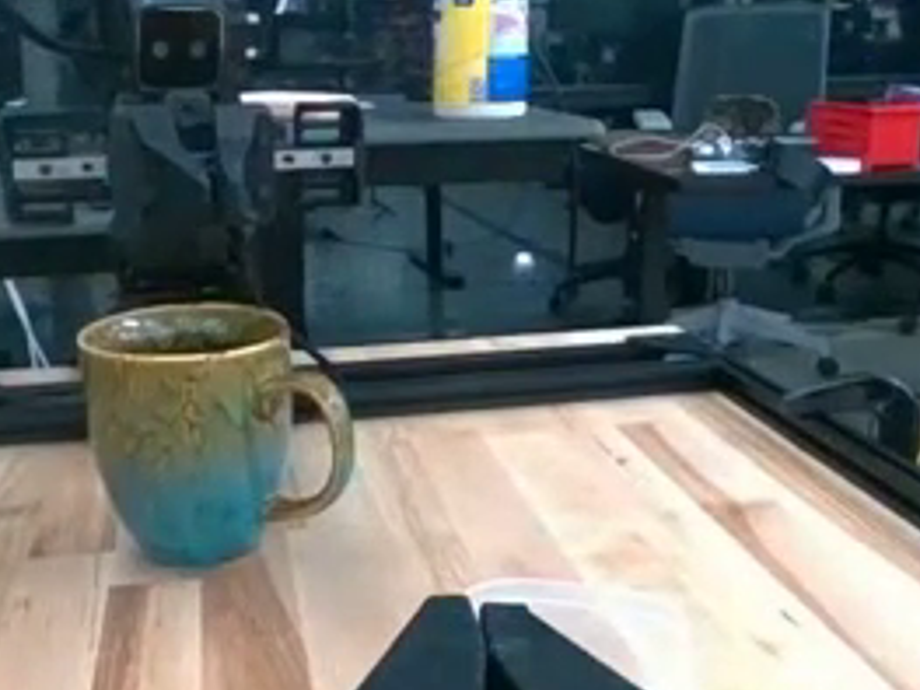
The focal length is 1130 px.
What's the actual width across the brown-and-teal handled mug at pixel x=197, y=380? (in m)
0.119 m.
What depth would a depth sensor at the camera report for the brown-and-teal handled mug at pixel x=197, y=380? (in m)
0.504 m.
